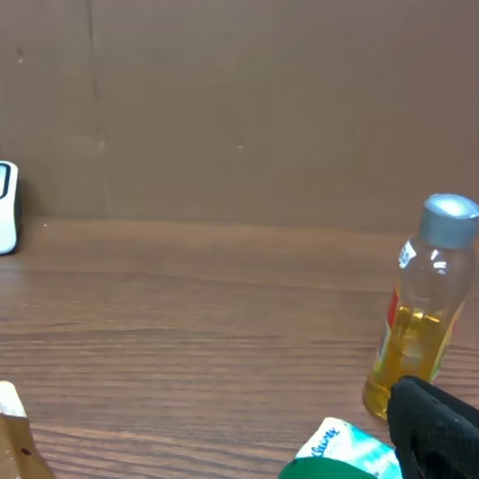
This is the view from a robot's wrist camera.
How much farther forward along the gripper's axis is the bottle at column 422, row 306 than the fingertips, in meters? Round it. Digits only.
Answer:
0.16
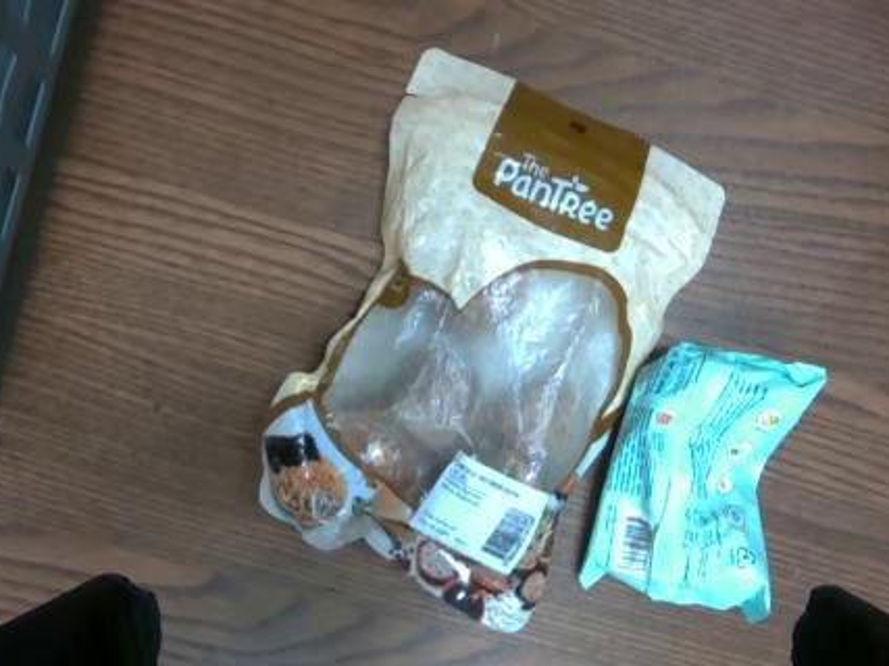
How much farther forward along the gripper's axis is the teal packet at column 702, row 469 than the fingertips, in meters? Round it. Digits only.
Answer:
0.17
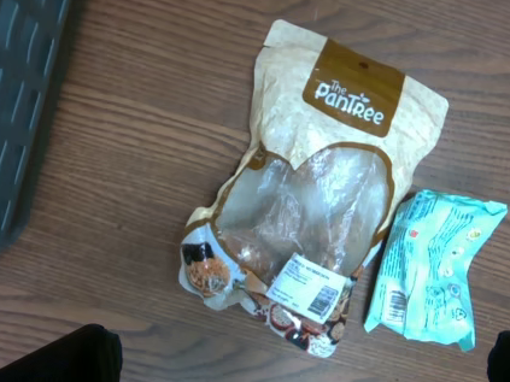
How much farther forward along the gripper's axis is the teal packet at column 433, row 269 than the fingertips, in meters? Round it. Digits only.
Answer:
0.17
